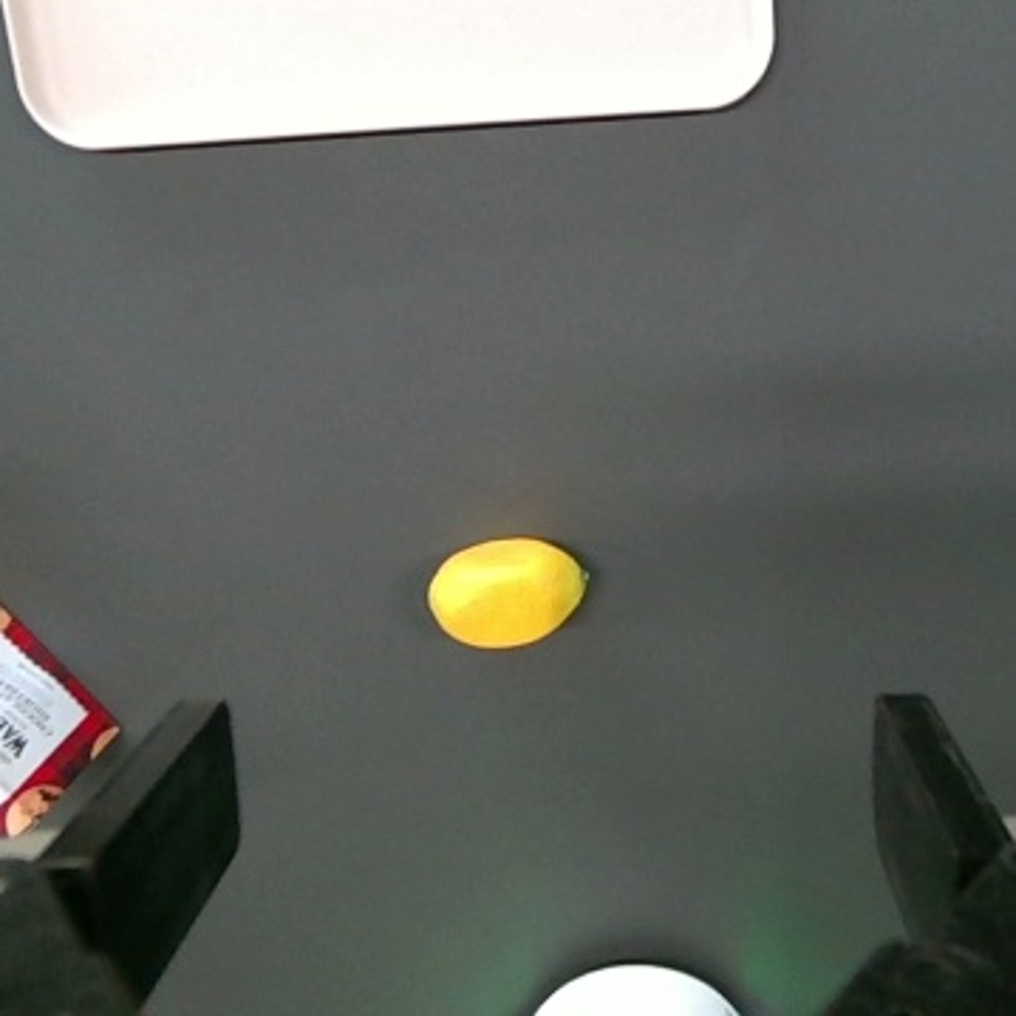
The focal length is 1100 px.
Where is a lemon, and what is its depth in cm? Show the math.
Location: (502, 592)
Edge pixels: (428, 592), (584, 592)
Size in pixels = 584 − 428 = 156 px
Physical size ≈ 8.3 cm
Distance from the camera = focal length × physical size ÷ size in pixels = 1100 × 8.3 ÷ 156 = 58.5 cm
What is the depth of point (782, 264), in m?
0.57
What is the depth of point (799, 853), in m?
0.66
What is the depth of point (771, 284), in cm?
57.6
